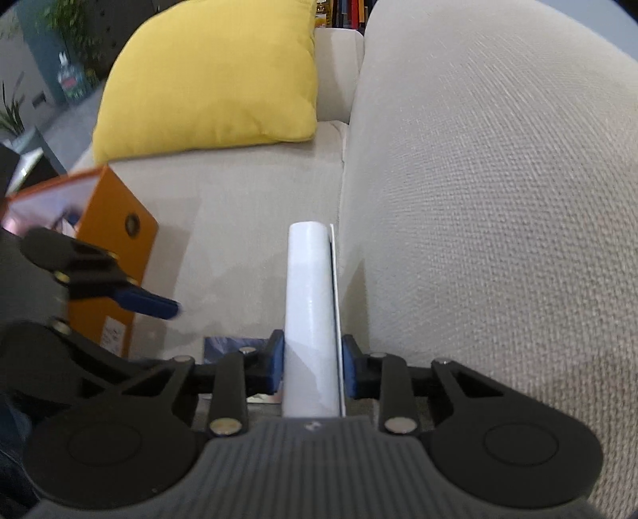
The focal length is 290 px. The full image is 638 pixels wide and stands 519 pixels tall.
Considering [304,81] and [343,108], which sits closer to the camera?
[304,81]

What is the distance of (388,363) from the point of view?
0.302 feet

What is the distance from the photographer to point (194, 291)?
0.908 feet

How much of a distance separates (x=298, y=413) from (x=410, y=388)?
5.4cm

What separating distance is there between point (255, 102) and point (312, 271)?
282 millimetres

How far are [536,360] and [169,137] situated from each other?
0.467 metres

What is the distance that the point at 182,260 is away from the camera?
295mm

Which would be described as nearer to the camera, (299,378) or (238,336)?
(299,378)

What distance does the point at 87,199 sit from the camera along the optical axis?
0.899ft

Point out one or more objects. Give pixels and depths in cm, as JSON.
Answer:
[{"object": "backrest", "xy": [499, 200], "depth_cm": 9.8}, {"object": "flat white rectangular box", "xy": [309, 304], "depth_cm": 13.6}, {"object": "orange cardboard storage box", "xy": [116, 240], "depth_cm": 25.2}, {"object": "yellow cushion", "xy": [215, 76], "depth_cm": 32.2}]

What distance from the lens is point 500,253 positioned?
9.4 cm

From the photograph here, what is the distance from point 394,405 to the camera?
2.63 inches

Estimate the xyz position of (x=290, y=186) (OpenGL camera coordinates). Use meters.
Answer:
(-0.029, 0.097, -0.336)

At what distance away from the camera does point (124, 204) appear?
0.260m

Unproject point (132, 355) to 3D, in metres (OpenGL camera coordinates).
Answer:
(-0.188, -0.087, -0.259)

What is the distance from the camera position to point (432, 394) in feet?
0.270

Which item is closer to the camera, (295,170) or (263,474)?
(263,474)

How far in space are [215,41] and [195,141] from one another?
0.521 feet
